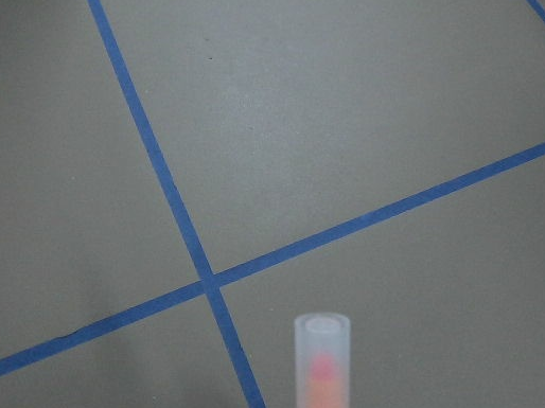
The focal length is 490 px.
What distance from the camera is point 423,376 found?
0.327 m

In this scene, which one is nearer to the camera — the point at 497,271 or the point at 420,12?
the point at 497,271

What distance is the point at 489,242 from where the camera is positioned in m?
0.372

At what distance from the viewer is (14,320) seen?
1.075 ft

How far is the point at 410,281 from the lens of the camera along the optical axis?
355mm

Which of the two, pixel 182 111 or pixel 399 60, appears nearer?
pixel 182 111

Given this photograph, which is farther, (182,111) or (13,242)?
(182,111)

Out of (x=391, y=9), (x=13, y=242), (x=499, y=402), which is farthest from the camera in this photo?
(x=391, y=9)

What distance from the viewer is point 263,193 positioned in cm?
37.7

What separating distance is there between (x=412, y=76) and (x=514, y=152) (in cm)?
10.8

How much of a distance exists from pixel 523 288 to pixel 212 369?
232 mm

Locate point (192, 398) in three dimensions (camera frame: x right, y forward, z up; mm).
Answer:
(-51, 314, -124)

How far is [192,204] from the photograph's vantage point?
0.370 m

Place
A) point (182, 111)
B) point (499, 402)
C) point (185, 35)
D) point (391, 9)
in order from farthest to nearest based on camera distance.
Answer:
point (391, 9), point (185, 35), point (182, 111), point (499, 402)

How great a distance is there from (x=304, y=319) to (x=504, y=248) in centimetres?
16.7

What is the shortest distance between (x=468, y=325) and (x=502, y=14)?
31.3cm

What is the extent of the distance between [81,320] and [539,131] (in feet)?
1.292

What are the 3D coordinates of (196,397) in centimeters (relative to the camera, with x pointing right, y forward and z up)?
(-4.8, 31.4, -12.4)

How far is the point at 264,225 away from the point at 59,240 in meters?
0.145

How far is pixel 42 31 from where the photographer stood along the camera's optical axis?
0.428m

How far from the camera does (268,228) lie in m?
0.365

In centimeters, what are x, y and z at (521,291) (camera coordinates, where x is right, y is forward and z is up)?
(18.3, 35.6, -6.5)

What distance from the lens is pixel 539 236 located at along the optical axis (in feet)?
1.233
